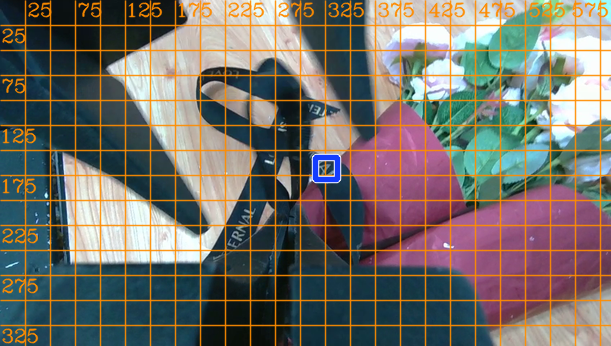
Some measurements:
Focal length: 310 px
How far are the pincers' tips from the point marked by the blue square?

The distance separating the point marked by the blue square from the fingertips is 7.0 cm.

